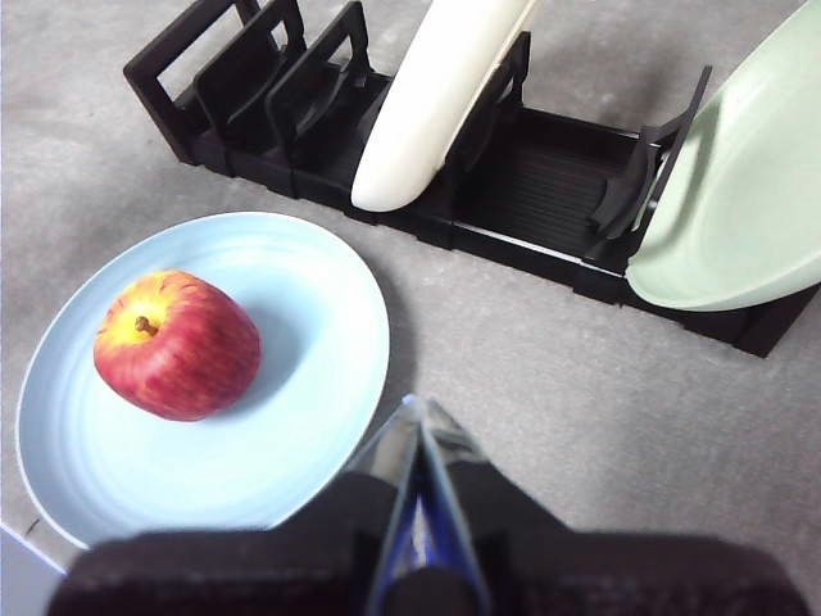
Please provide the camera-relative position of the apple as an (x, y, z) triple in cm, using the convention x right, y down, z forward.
[-10.9, 2.0, 26.1]

